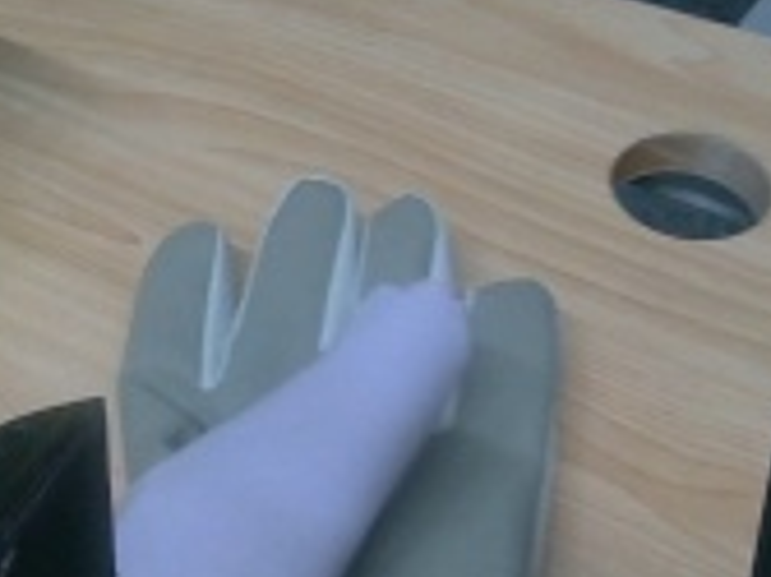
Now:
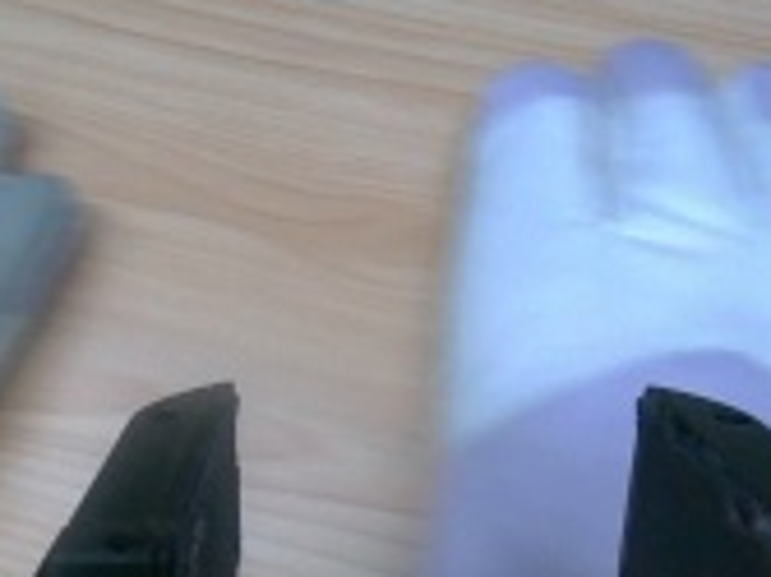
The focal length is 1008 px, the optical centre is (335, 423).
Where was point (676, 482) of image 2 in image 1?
on the gripper
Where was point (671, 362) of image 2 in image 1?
out of view
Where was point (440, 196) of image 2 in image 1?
out of view
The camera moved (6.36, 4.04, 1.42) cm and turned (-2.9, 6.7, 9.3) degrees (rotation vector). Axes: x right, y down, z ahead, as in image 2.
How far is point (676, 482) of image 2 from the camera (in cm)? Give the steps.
Match in image 1: it moves with the camera, so can't triangulate
Depth by eye ≈ 8.9 cm
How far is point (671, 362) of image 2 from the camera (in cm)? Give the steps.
Match in image 1: out of view, so can't triangulate
Depth by eye ≈ 17.7 cm
